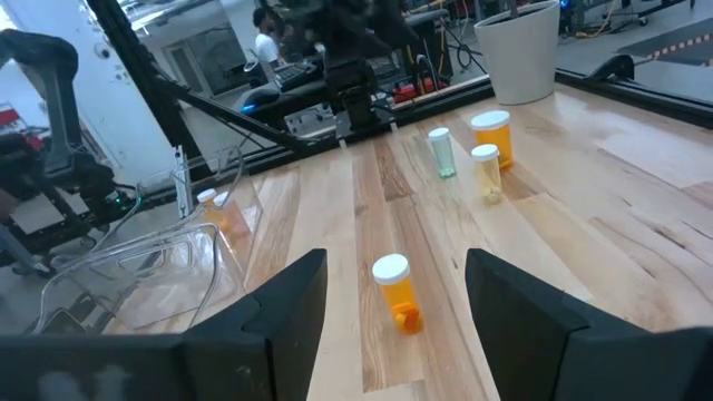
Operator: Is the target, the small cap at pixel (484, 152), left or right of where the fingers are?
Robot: right
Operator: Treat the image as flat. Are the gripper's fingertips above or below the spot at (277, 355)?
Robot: above
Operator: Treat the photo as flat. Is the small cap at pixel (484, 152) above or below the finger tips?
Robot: above
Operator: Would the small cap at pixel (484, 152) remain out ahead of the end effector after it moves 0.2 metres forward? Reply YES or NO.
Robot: YES
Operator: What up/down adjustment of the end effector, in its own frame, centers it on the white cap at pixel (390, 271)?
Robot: down by 0.092 metres
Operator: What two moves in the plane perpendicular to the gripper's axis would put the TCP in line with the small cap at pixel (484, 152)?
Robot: right by 0.140 metres and down by 0.040 metres
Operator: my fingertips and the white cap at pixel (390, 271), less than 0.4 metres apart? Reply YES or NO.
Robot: YES
